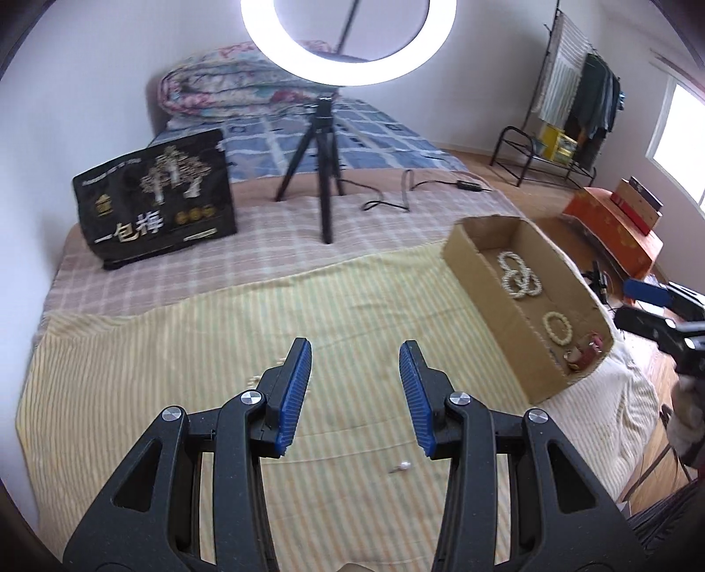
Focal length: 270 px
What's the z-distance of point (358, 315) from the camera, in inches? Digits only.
11.5
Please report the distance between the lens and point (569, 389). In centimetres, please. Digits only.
24.4
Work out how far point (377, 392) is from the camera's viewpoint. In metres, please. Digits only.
0.235
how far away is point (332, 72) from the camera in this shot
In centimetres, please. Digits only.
25.7
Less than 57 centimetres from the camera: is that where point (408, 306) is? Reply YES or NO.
YES
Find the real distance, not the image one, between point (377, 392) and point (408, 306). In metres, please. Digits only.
0.112
